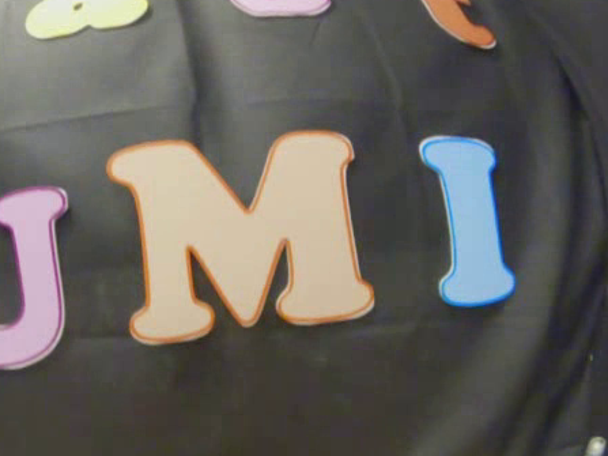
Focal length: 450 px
Prompt: How far back from the lens is the point at x=290, y=379 (meters)?
Response: 0.630 m

Prompt: I'm trying to tell which is farther from the camera, the point at x=226, y=343 or the point at x=282, y=19.
Response: the point at x=282, y=19

Prompt: which of the point at x=191, y=274 and the point at x=265, y=44 does the camera see from farther away
Response: the point at x=265, y=44

